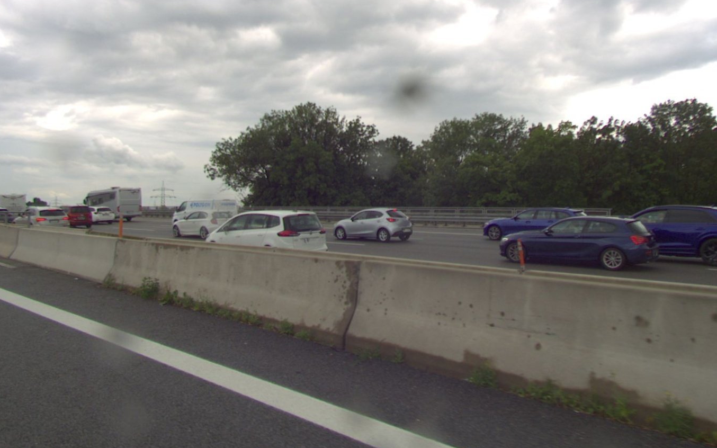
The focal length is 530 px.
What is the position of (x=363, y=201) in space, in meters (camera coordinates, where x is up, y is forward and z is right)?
(3.32, 78.19, 0.75)

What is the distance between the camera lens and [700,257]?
15.1 meters

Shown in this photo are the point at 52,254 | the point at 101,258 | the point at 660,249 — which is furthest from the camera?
the point at 660,249

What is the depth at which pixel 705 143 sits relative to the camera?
68225 mm

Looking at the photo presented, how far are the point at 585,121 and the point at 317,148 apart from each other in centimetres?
3762

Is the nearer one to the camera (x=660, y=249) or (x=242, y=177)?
(x=660, y=249)

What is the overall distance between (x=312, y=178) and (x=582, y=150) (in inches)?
1526

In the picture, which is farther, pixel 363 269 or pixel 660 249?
pixel 660 249

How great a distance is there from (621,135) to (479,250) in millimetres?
63933

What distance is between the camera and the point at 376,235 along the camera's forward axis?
23297mm

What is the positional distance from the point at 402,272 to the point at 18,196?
49413 millimetres

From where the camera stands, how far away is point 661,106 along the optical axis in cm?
7216

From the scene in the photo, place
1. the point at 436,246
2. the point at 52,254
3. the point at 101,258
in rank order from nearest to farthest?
the point at 101,258
the point at 52,254
the point at 436,246

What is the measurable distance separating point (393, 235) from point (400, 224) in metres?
0.54

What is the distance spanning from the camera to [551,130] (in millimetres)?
75207

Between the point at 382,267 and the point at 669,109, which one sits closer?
the point at 382,267

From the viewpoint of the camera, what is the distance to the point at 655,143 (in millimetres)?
70611

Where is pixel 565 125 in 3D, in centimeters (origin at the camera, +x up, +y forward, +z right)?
(1289, 7066, 2783)

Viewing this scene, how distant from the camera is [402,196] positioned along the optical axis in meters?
79.7

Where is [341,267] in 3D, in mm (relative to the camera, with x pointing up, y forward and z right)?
(-865, 10967, -356)

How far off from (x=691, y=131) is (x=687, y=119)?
81.2 inches

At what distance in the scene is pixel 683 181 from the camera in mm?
73069

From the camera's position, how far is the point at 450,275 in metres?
9.33
